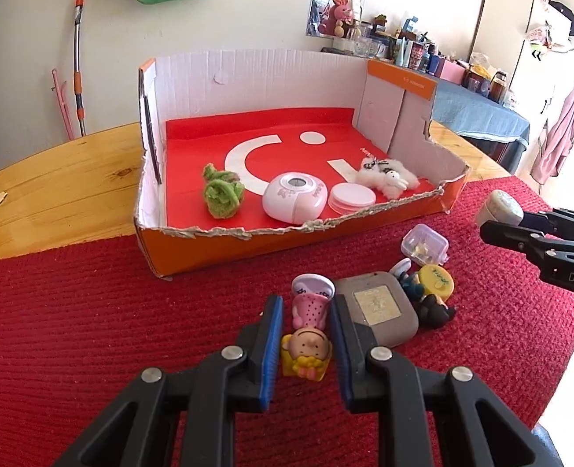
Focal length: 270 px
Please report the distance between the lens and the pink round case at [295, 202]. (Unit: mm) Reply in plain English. The pink round case at [295, 202] appears at a camera distance of 185mm.
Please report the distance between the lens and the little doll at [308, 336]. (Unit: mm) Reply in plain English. The little doll at [308, 336] appears at a camera distance of 107mm.
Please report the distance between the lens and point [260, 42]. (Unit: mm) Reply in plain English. Point [260, 42] appears at a camera distance of 1016mm.
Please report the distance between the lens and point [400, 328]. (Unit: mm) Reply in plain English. Point [400, 328] appears at a camera distance of 132mm.
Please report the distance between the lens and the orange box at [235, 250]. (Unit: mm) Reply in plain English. The orange box at [235, 250] appears at a camera distance of 159mm.
